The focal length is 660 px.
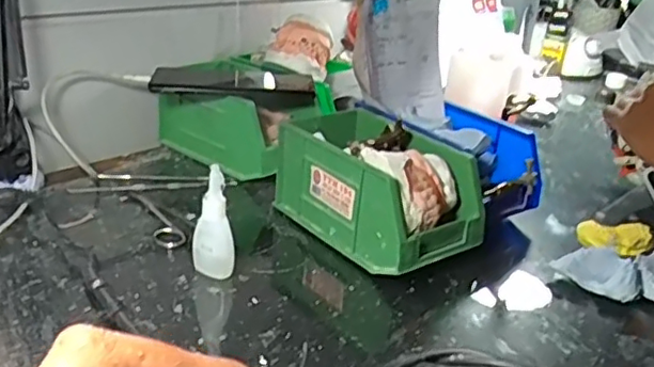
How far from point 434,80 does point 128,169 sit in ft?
1.081

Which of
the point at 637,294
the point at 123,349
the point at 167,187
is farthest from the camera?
the point at 167,187

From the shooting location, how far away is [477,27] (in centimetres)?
107.7

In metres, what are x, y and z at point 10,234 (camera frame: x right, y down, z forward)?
(-0.256, 0.041, 0.533)

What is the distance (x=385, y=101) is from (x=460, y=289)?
22.8 centimetres

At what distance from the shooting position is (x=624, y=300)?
502mm

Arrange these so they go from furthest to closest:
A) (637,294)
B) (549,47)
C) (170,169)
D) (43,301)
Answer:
(549,47) > (170,169) > (637,294) > (43,301)

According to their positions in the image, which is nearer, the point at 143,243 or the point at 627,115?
the point at 143,243

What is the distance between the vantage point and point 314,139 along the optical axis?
55.7 cm

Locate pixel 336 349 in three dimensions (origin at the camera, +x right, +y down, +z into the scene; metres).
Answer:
(0.006, 0.110, 0.437)

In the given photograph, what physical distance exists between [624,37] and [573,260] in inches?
37.85

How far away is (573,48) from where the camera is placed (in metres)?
1.229

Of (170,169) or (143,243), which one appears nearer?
(143,243)

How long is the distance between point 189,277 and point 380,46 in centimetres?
30.0

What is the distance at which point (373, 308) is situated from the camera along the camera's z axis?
1.596ft

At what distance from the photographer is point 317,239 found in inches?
22.47

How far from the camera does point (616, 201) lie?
0.709 m

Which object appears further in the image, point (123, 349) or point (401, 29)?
point (401, 29)

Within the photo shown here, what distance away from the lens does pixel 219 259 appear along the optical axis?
19.53 inches

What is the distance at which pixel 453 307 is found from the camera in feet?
1.610

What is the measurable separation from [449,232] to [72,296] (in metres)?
0.285

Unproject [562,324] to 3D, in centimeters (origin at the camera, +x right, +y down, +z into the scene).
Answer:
(17.3, 10.4, 48.4)

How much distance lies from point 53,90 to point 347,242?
0.331 meters
